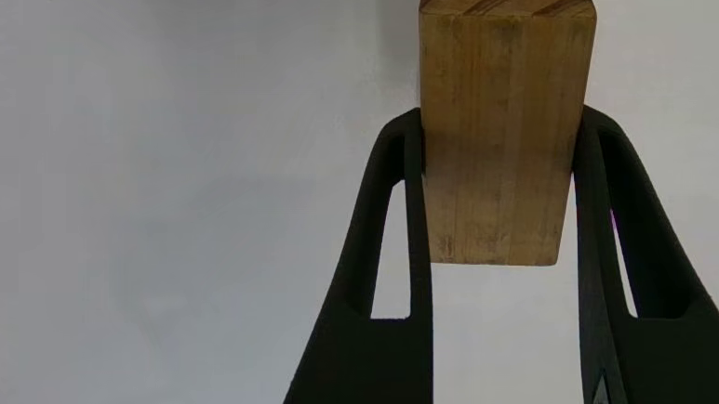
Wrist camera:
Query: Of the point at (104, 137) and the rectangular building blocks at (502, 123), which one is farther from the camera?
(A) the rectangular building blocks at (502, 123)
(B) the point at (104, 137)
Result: (B) the point at (104, 137)
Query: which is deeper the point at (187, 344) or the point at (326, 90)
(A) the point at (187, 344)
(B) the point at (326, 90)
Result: (A) the point at (187, 344)
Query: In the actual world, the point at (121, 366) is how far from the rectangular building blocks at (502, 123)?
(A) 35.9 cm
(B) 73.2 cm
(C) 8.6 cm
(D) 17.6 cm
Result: (D) 17.6 cm
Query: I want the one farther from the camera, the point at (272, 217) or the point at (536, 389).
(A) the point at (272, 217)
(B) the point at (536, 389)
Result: (B) the point at (536, 389)
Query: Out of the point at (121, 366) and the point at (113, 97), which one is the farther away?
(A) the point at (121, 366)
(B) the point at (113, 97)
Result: (A) the point at (121, 366)
